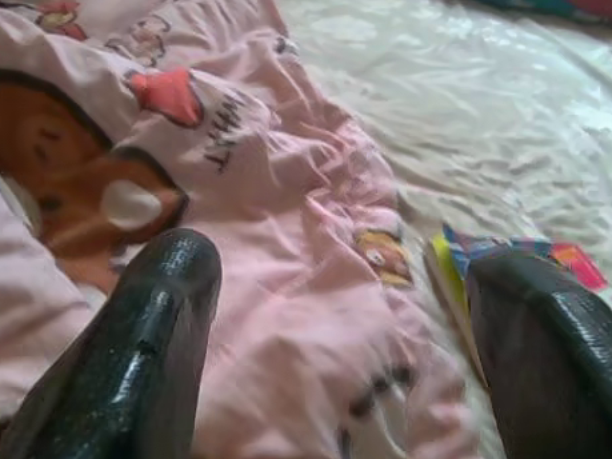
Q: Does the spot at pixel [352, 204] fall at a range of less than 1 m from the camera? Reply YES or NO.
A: YES
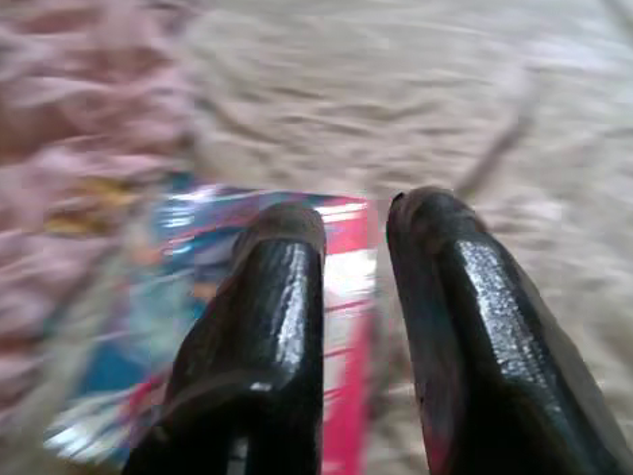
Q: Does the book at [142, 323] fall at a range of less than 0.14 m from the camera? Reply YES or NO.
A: NO
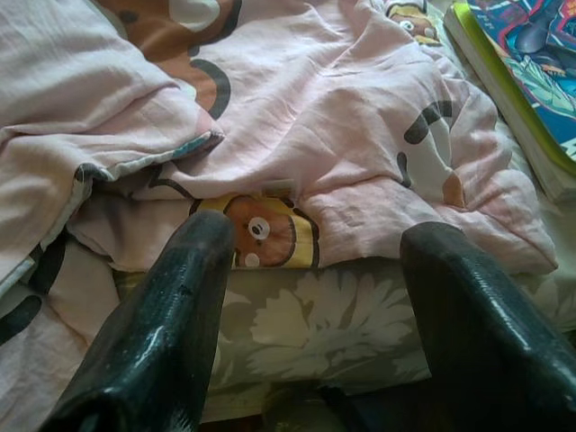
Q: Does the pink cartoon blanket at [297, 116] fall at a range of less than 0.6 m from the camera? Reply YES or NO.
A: YES
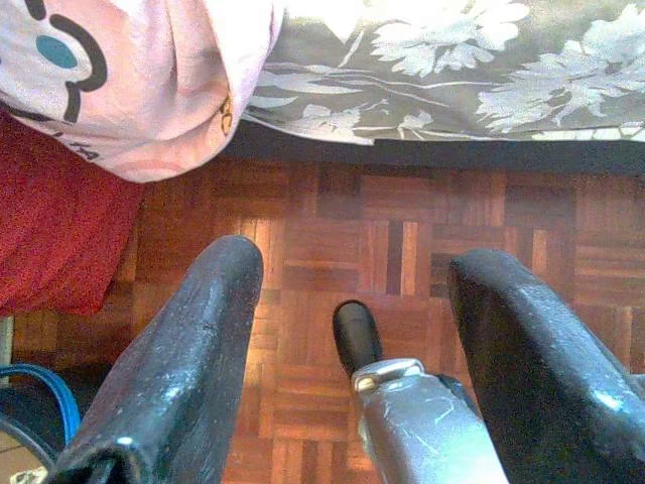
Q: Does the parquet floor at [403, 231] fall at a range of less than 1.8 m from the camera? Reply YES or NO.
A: YES
